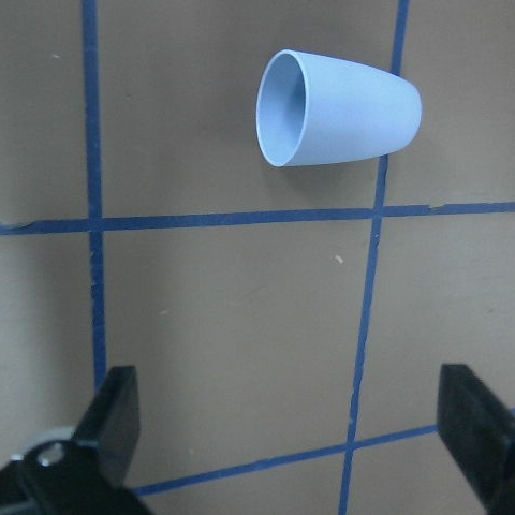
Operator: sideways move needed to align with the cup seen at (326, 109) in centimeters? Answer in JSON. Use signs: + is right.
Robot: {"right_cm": 3.3}
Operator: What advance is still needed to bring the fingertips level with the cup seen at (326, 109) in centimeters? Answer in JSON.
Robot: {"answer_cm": 18.9}
